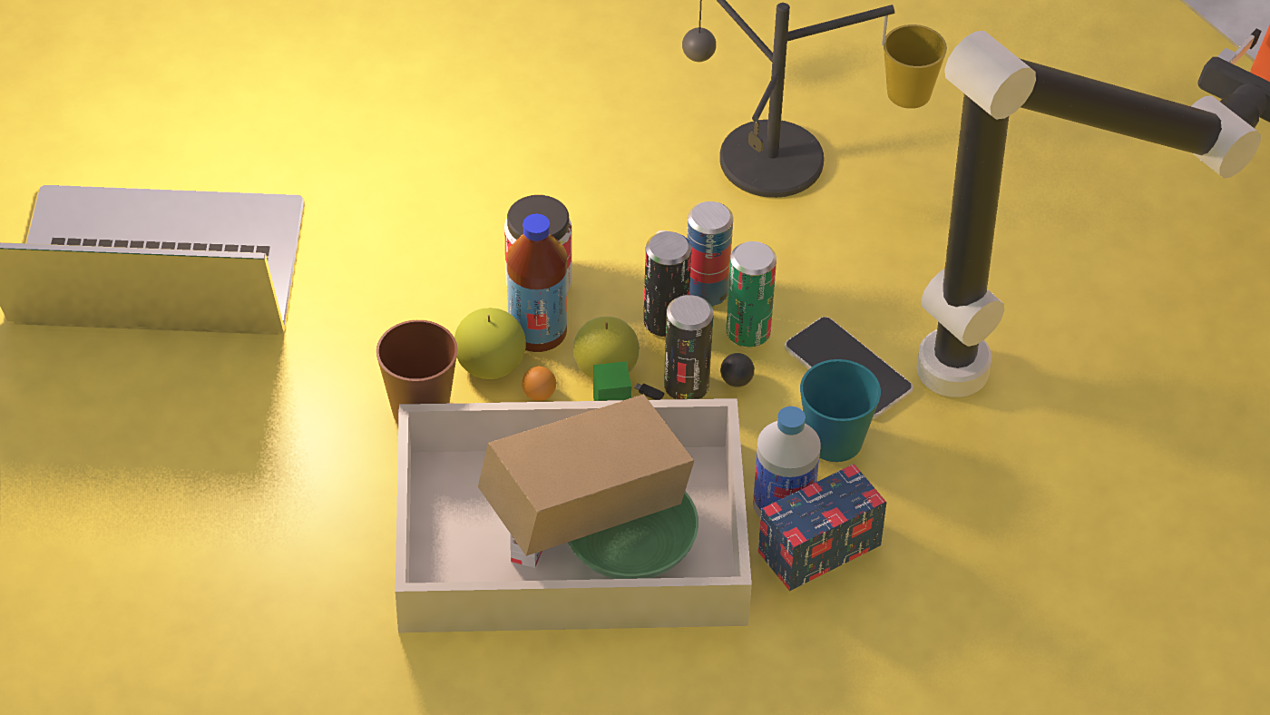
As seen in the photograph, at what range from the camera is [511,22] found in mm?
3791

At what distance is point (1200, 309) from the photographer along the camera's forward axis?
137.02 inches

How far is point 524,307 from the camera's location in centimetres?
336.2

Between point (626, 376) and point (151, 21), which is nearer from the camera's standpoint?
point (626, 376)

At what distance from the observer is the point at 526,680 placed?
10.211 feet

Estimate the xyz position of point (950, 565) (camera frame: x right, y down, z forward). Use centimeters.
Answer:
(34.9, 23.1, 322.3)

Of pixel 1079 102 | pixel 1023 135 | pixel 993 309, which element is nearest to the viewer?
pixel 1079 102

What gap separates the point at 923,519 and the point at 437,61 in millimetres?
935

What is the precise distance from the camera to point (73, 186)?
11.696 ft

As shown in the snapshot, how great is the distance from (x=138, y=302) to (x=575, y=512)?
615mm

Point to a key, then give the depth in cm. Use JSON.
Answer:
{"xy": [755, 140], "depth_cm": 345.6}

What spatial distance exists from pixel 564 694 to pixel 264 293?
59.7 centimetres

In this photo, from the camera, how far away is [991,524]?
3262 mm

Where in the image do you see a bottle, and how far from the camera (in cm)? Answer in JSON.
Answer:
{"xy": [538, 285], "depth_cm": 333.0}

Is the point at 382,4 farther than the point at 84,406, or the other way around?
the point at 382,4

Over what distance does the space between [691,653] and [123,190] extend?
961mm

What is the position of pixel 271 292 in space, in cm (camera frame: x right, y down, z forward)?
(-41.4, -7.4, 331.8)

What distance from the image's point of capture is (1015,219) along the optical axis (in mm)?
3574

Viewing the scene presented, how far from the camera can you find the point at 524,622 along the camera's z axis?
3.145 meters
